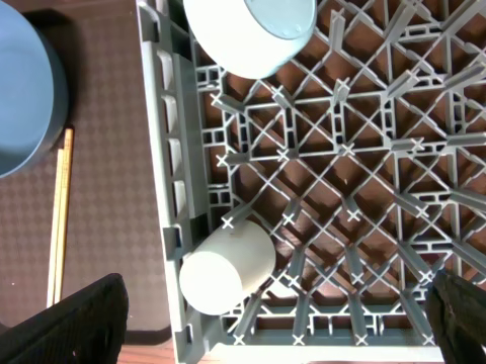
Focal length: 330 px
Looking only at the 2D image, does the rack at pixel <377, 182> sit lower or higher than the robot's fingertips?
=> In the 2D image, the rack at pixel <377, 182> appears higher than the robot's fingertips.
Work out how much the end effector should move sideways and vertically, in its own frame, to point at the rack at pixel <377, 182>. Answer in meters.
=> You'd move 0.108 meters to the right and 0.073 meters down.
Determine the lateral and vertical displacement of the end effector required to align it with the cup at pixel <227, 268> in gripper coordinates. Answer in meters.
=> The sideways and vertical offset from the gripper's axis to the cup at pixel <227, 268> is 0.039 meters to the left and 0.112 meters down.
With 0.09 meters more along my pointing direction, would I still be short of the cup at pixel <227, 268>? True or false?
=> True
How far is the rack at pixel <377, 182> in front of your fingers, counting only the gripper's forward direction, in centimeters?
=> 24.1 centimeters in the pointing direction.
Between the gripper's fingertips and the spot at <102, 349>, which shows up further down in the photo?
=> In the photo, the spot at <102, 349> appears further down.
